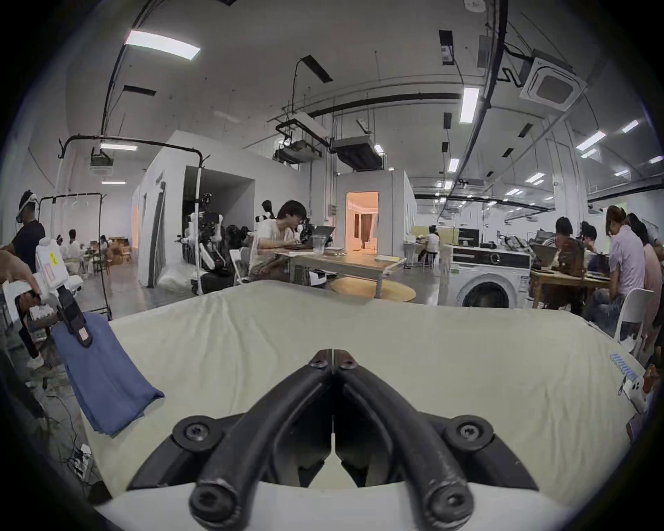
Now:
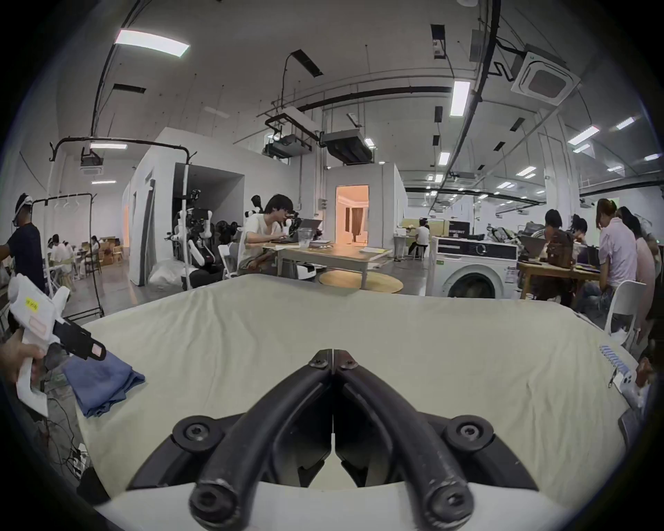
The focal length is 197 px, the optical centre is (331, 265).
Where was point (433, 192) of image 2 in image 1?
[442, 199]
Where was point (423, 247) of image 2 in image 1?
[433, 254]
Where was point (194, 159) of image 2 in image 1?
[207, 162]
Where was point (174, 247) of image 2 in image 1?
[183, 249]
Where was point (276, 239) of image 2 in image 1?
[289, 245]
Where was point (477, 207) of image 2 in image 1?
[486, 214]
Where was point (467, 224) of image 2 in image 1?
[476, 231]
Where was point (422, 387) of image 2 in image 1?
[447, 397]
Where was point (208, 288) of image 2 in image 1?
[220, 294]
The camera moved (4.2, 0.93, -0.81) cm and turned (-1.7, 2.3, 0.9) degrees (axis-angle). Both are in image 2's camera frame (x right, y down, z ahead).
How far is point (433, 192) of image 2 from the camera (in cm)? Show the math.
Same point in image 1: (442, 199)
Lens distortion: too large to triangulate
Estimated depth ≈ 680.8 cm
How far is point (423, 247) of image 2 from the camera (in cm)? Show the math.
Same point in image 1: (433, 254)
Lens distortion: too large to triangulate
Estimated depth ≈ 557.4 cm
